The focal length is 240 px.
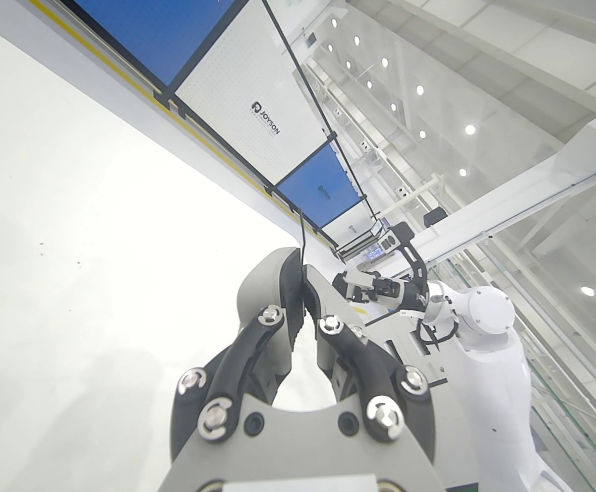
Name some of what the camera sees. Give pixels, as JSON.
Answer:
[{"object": "thin black zip tie", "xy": [303, 230]}]

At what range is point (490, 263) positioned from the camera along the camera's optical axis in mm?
4336

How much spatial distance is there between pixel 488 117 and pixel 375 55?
2812 mm

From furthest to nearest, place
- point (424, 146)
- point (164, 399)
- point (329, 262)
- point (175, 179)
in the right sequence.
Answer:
point (424, 146), point (329, 262), point (175, 179), point (164, 399)

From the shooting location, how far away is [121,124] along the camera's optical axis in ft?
1.275

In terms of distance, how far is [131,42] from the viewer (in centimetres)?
160.5

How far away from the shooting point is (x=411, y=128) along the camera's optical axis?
5070 millimetres

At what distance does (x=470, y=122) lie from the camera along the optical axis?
388.5 centimetres

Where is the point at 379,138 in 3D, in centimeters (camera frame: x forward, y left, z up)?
(559.1, -197.9, 258.1)

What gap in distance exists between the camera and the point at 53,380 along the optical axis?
0.154 m

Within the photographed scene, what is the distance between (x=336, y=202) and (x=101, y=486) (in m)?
3.078

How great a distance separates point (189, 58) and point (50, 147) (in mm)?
1985

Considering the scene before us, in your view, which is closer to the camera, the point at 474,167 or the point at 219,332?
the point at 219,332

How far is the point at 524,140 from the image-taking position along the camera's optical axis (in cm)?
326.8

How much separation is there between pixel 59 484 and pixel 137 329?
0.124 m

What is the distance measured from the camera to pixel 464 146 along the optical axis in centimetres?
418.0

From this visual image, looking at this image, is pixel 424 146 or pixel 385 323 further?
pixel 424 146

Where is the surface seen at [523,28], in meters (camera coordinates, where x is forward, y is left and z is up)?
(2.937, -3.000, 2.911)
